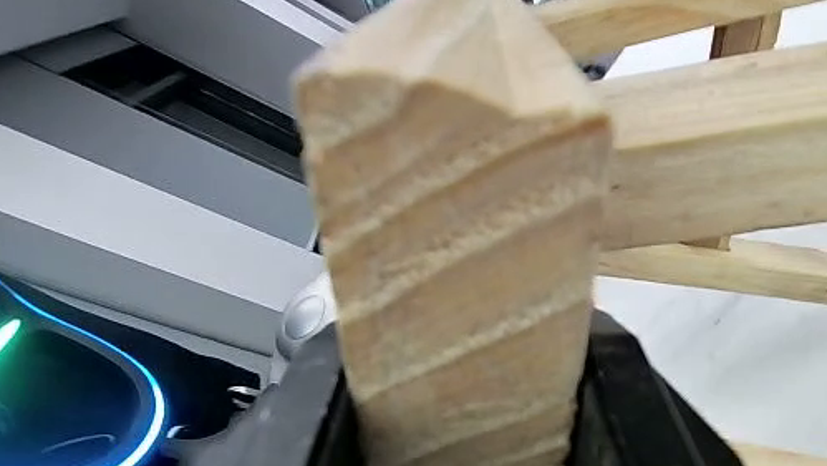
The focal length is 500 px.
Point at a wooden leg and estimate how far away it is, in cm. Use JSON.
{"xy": [456, 135], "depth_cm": 5.6}
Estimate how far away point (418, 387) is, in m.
0.06
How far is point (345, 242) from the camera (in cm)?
6.0
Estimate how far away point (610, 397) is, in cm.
6.3
